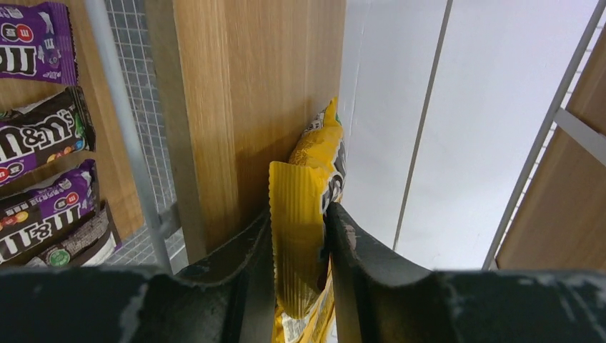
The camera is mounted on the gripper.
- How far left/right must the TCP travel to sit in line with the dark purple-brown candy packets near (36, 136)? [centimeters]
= 20.2 to the left
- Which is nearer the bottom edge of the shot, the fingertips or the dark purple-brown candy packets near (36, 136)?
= The fingertips.
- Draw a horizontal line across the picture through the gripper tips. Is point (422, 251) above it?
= No.
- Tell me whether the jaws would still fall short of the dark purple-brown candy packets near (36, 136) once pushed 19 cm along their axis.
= No.
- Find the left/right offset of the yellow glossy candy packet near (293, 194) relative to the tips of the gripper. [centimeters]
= 0.3 to the left
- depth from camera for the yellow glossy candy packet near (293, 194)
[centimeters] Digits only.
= 11.3
